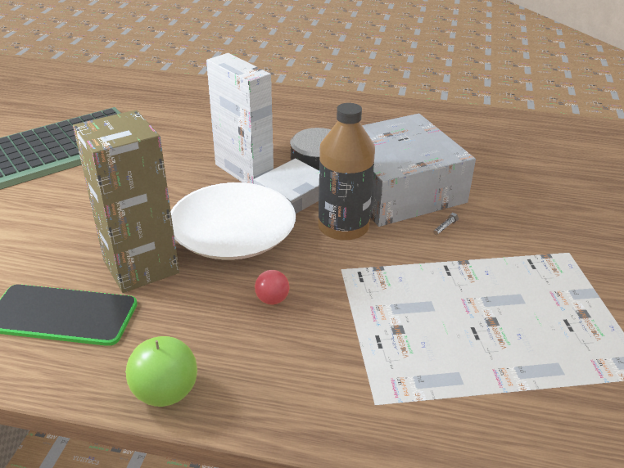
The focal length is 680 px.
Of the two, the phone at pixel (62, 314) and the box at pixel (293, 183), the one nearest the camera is the phone.
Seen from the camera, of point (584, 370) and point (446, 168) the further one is point (446, 168).
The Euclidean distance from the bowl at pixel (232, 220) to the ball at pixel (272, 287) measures 7.1in.
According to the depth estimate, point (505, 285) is 32.1in from the camera.
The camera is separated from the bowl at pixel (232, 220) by 35.7in.
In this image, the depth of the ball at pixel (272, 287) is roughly 29.8in.
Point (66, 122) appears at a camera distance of 43.1in.
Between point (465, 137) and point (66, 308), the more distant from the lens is point (465, 137).
